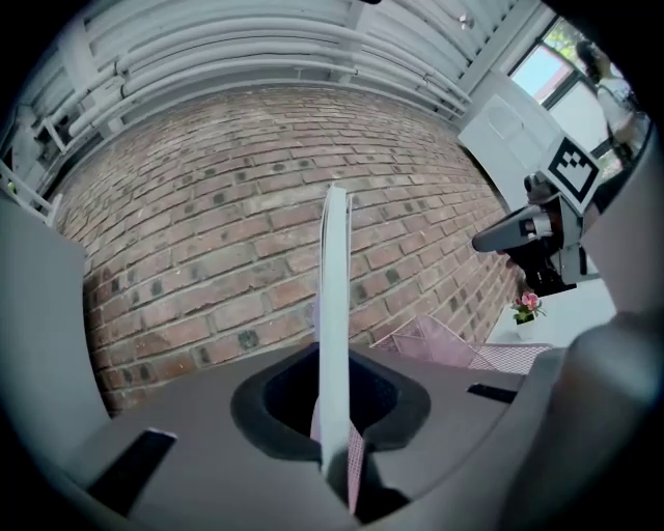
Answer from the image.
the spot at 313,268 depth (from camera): 34.7 centimetres
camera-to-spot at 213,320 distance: 26.6 centimetres
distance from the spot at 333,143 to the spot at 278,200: 34.6 centimetres
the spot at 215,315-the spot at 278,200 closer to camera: the spot at 215,315
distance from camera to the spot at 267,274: 31.9 centimetres
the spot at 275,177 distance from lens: 39.4 centimetres
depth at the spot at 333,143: 49.7 centimetres
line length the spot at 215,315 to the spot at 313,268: 23.2 centimetres
